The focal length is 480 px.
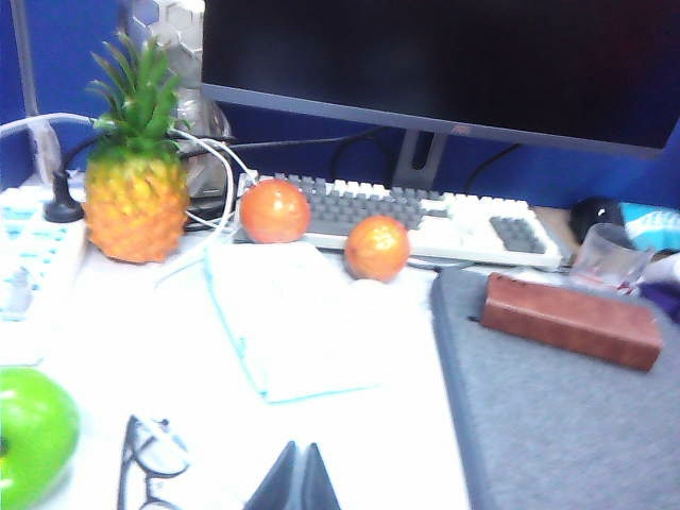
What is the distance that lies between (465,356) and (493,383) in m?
0.03

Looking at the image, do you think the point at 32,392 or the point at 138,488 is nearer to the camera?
the point at 32,392

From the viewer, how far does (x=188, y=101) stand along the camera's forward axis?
0.55m

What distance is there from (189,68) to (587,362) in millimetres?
512

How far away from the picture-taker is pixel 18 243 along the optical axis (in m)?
0.45

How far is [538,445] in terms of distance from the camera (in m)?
0.37

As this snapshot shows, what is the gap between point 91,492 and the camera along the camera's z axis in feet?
0.98

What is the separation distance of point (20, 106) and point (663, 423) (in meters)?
0.76

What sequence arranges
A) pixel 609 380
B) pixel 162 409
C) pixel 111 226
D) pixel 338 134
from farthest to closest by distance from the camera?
pixel 338 134 → pixel 111 226 → pixel 609 380 → pixel 162 409

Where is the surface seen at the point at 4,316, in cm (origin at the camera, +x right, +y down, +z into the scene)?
(-26.7, 4.6, 37.5)

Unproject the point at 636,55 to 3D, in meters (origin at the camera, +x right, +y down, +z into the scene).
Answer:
(0.348, -0.243, 0.585)

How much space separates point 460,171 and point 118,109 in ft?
1.62

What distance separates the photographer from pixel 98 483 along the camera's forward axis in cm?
30.3

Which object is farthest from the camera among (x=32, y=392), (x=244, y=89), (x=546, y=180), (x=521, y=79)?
(x=546, y=180)

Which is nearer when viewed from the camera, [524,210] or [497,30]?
[497,30]

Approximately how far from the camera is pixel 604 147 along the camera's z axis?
25.32 inches

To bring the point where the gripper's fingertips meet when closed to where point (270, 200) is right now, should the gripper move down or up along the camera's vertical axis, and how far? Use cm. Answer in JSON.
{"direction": "up", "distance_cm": 9.7}

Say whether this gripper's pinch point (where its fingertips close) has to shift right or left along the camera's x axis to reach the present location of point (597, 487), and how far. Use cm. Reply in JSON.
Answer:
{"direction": "right", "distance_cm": 18.8}

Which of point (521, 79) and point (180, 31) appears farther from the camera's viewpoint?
point (521, 79)

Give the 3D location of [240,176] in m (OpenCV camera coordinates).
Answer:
(-0.145, -0.106, 0.646)

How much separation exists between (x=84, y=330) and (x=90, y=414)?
0.10 m

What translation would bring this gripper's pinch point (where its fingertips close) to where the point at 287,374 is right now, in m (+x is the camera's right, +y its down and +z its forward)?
(-0.038, 0.053, 0.275)

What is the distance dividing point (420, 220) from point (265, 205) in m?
0.23

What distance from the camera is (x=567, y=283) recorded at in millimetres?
642

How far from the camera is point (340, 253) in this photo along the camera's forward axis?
1.985ft

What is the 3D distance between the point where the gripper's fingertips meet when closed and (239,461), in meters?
0.27

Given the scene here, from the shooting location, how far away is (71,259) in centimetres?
45.9
